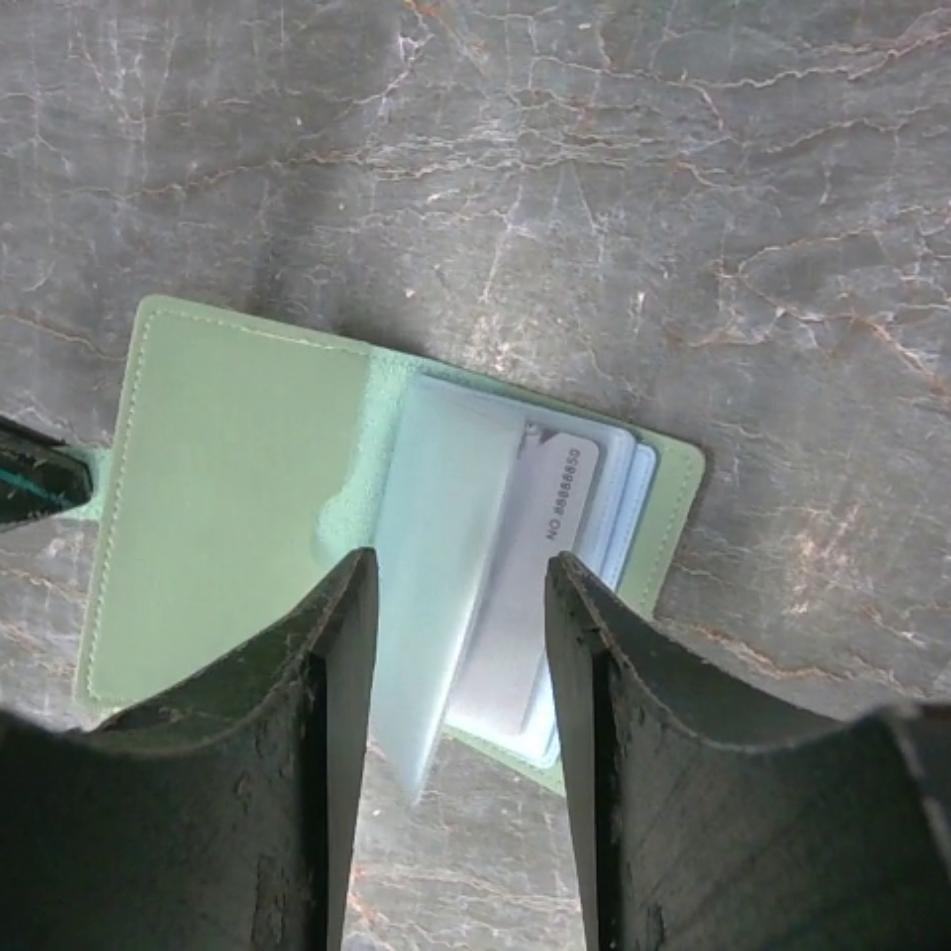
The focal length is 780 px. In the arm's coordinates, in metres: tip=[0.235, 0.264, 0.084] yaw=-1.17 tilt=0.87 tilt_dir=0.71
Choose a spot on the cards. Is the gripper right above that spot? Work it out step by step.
Cards: pixel (569, 520)
Going straight down, the gripper lands at: (540, 528)
Error right in the image: about 0.007 m
Error up in the image: about 0.002 m
Image right, in the arm's axes = (cos(yaw), sin(yaw)) = (cos(-1.17), sin(-1.17)) = (0.390, -0.921)
Image up, in the arm's axes = (-sin(yaw), cos(yaw)) = (0.921, 0.390)
Move = error right * image right + error up * image up = 0.007 * (0.390, -0.921) + 0.002 * (0.921, 0.390) = (0.005, -0.006) m
Target = tip + move = (0.235, 0.264) + (0.005, -0.006) = (0.240, 0.258) m
Distance to move = sqrt(0.005^2 + (-0.006)^2) = 0.008 m
Lined up (within 0.02 m)? 0.008 < 0.02, so yes
